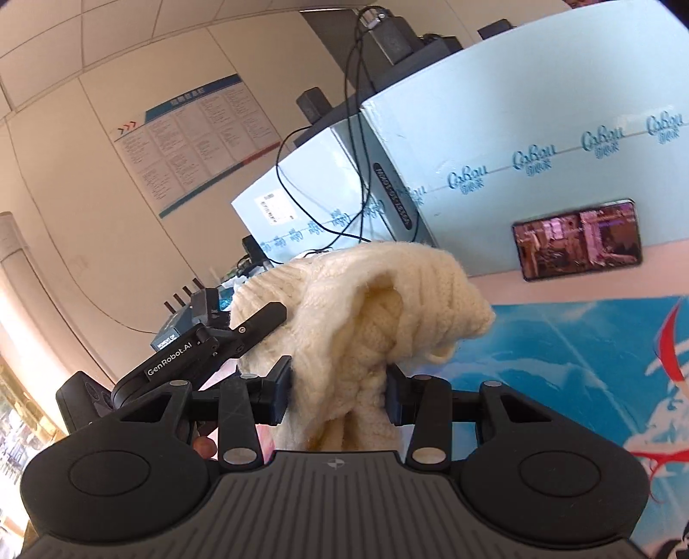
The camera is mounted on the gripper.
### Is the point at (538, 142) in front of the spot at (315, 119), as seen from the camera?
Yep.

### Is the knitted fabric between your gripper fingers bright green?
No, the knitted fabric is cream-colored.

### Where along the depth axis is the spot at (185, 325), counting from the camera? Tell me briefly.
90.1 cm, roughly.

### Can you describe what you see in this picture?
A black two-fingered gripper is at a cream knitted item over a table with a blue printed covering, with another robot arm, a phone and large pale blue boxes behind it.

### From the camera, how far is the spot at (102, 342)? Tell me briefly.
About 160.9 cm from the camera.

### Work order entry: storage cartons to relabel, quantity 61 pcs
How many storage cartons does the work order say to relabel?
61 pcs

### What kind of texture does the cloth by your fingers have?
A chunky cable knit

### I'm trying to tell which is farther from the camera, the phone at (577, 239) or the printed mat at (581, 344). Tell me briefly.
The phone lies farther out.

